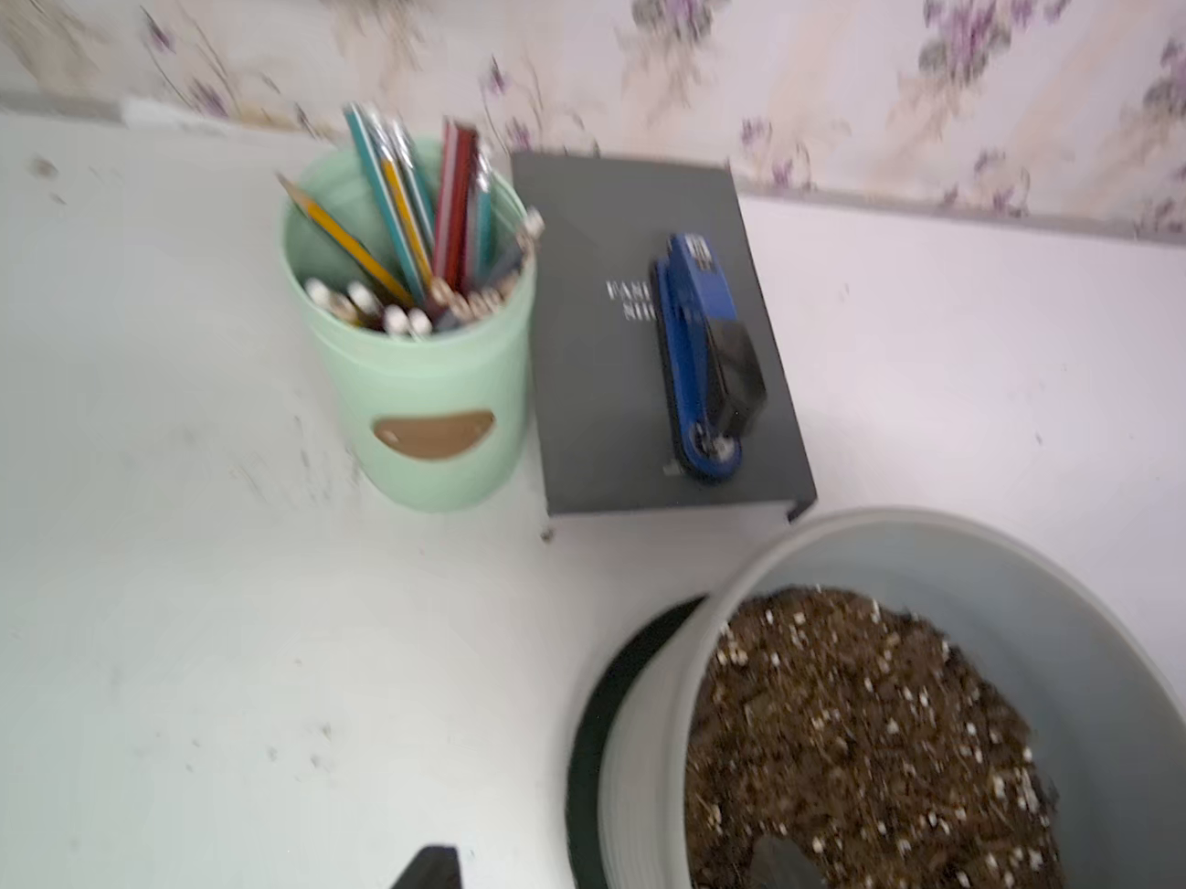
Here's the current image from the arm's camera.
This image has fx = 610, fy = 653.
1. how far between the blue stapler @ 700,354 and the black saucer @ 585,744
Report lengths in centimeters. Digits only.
22.0
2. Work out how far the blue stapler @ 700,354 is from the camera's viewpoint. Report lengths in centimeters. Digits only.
36.1
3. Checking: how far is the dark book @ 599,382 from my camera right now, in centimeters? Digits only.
38.4
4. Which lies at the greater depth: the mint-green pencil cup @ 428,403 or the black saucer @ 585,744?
black saucer
